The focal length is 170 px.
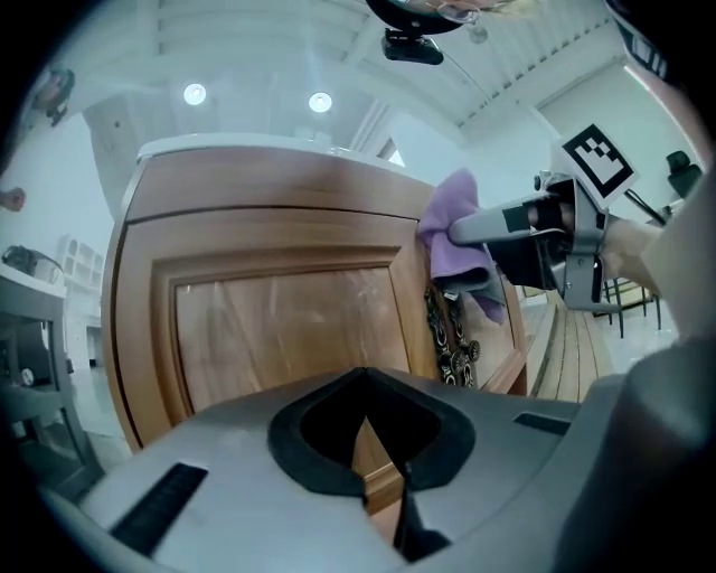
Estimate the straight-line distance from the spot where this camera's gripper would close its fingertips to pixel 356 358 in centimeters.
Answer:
1.9

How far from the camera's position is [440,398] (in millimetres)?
60

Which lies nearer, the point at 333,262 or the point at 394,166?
the point at 333,262

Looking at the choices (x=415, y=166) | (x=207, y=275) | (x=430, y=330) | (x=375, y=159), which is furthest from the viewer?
(x=415, y=166)

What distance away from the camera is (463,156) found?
190.2 cm

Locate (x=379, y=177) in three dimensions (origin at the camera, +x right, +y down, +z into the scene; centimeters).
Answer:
(2.2, -12.2, 17.2)

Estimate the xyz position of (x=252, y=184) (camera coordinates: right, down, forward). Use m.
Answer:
(-0.086, -0.080, 0.109)

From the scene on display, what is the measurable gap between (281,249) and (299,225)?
0.024 metres

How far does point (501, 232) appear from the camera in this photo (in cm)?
11.6

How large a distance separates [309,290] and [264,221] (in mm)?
62

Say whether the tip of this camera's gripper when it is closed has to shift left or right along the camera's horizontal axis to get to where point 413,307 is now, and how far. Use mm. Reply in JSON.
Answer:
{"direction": "right", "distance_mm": 41}

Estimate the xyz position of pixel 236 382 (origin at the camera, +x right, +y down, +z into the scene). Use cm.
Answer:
(-8.0, 6.3, 8.6)

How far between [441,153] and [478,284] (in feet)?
10.580

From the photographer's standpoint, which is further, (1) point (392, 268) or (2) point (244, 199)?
(1) point (392, 268)

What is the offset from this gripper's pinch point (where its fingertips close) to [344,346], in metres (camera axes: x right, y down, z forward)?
(-0.020, -0.007, 0.013)

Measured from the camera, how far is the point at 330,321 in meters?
0.123

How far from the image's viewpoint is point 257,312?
0.336ft

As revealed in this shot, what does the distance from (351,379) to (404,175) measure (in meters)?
0.237

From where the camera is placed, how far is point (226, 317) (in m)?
0.093

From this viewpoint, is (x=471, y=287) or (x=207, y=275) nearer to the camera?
(x=207, y=275)

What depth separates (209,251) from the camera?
90 mm

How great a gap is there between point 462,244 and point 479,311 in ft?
0.427

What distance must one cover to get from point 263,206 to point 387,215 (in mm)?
115

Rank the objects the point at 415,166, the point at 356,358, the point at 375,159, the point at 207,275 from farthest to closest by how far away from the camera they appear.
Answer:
the point at 415,166 > the point at 375,159 > the point at 356,358 > the point at 207,275

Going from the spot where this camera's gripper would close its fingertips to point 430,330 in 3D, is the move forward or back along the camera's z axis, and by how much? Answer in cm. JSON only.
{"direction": "forward", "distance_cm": 4.2}

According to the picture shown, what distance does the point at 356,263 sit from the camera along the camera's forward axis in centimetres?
14.1

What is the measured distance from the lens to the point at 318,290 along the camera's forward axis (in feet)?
0.407
